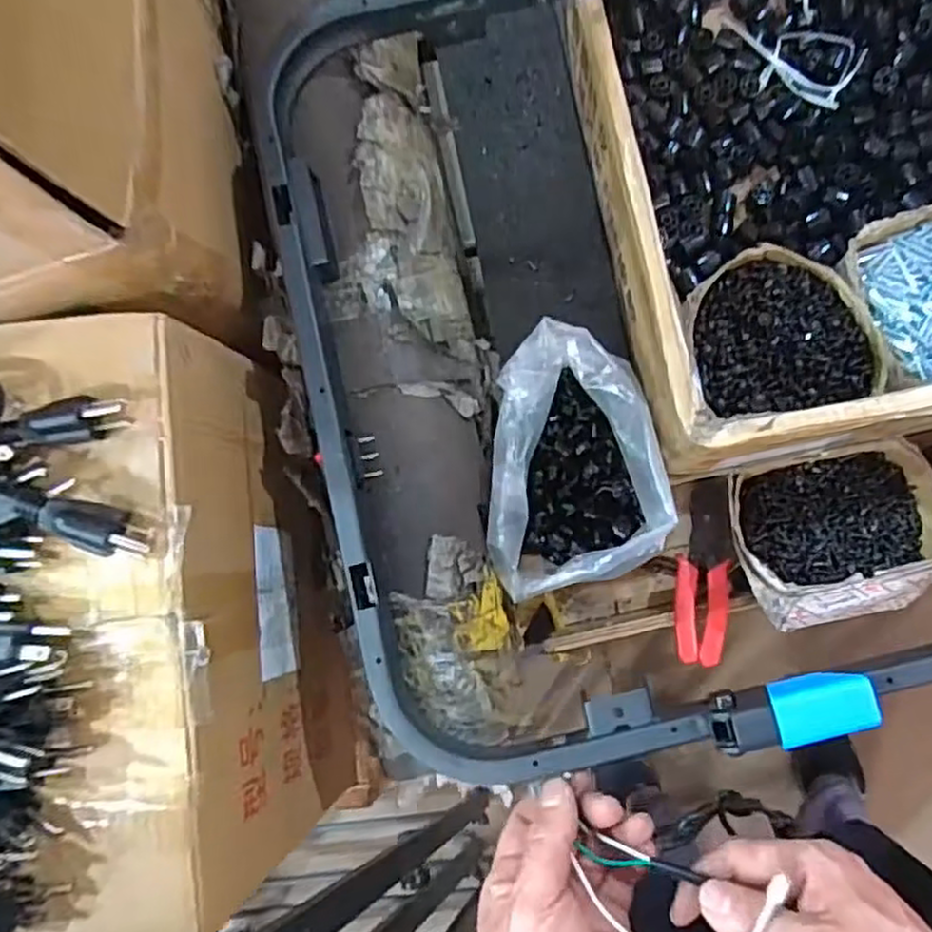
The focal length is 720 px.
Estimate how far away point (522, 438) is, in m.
0.49
